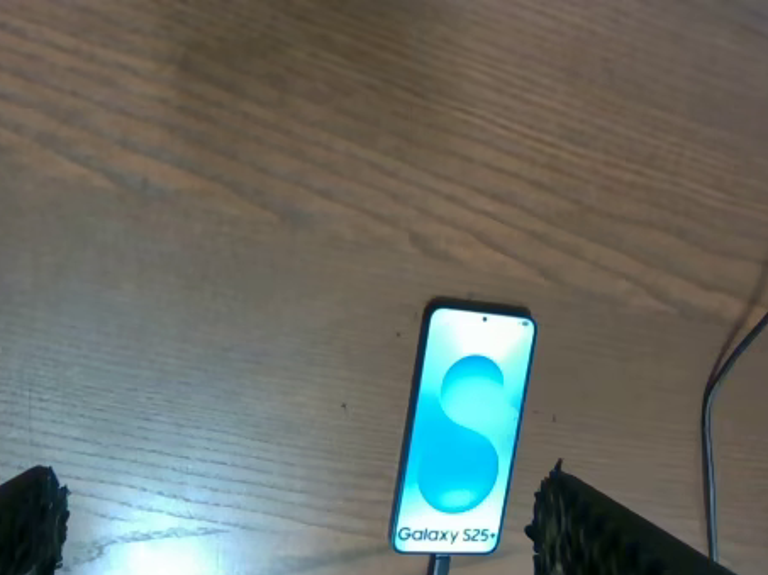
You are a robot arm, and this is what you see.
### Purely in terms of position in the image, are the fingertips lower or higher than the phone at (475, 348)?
lower

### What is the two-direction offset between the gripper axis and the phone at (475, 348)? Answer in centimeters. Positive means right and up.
10.4, -9.9

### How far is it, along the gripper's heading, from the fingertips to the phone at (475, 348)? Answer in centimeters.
22.0

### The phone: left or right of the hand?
right

